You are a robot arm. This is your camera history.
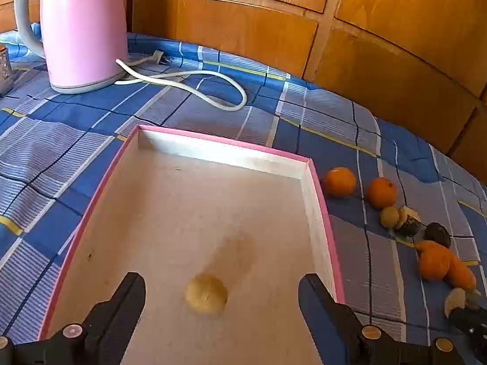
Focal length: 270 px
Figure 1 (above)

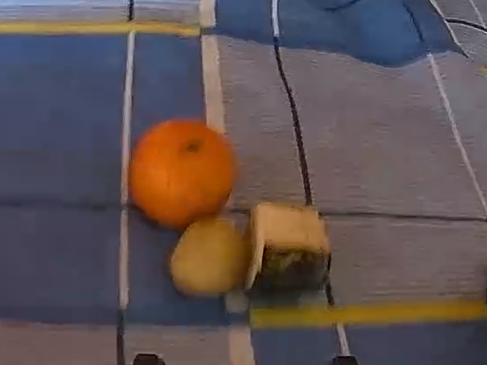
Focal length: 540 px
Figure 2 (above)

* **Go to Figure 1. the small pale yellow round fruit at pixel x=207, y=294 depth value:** 0.172 m
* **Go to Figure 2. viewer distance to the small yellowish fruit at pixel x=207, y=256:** 0.182 m
